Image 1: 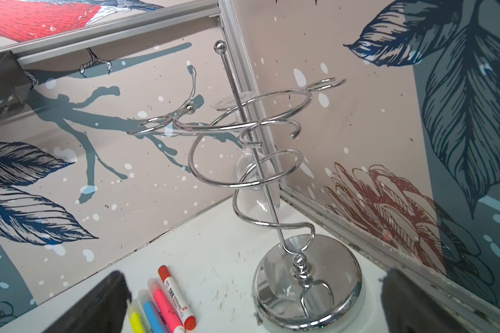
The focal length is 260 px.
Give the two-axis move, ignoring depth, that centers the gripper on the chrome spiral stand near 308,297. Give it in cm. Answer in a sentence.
Translate 6.7 centimeters right and 21.9 centimeters down.

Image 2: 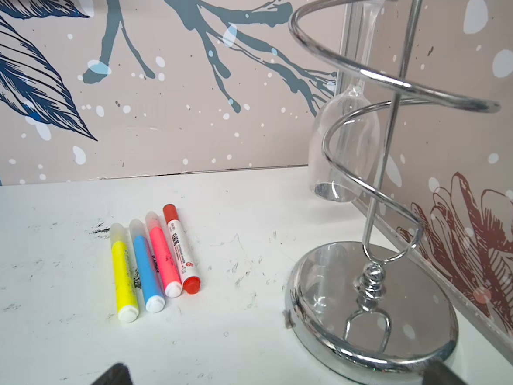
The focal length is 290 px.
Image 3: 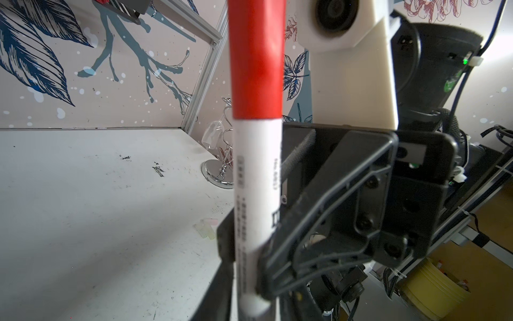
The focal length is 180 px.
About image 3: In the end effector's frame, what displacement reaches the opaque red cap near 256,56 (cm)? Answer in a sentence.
The fingertips need to go 0.1 centimeters right, 8.8 centimeters up and 0.9 centimeters back.

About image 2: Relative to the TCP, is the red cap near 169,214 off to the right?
No.

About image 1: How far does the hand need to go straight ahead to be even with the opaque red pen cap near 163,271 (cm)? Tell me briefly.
23.6 centimeters from the fingertips.

